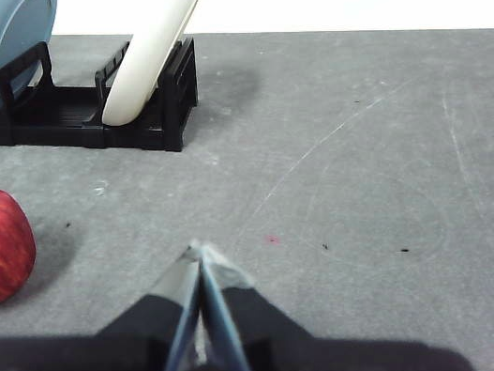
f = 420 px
**Question:** Measuring x from the photo's centre, increasing to the right, is the light blue plate @ (3,14)'s horizontal error positive or negative?
**Answer:** negative

**Question:** Does the left half of the photo contain less or more of the light blue plate @ (3,14) than the right half?
**Answer:** more

